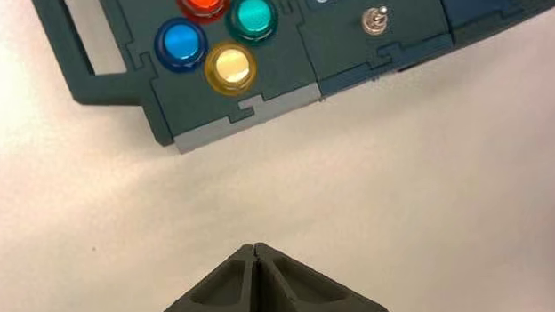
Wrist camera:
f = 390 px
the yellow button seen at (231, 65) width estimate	32mm.
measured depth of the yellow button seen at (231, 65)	240mm.
